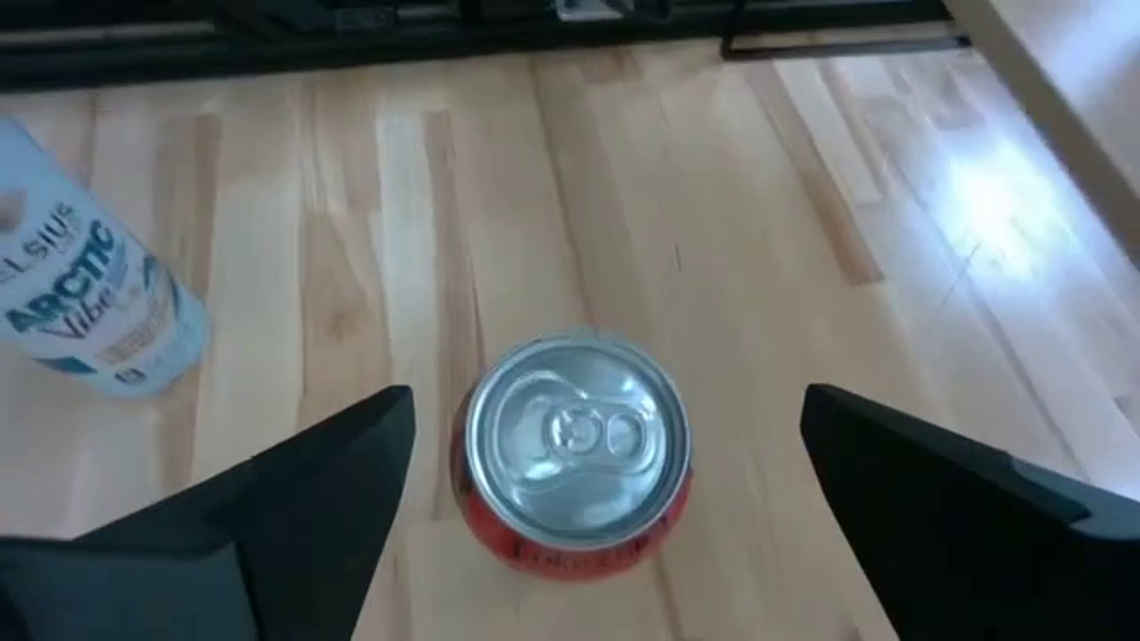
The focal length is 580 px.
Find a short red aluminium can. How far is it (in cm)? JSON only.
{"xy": [578, 451], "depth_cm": 13.7}
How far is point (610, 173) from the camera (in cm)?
33.5
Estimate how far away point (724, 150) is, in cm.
34.8
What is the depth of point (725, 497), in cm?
25.5
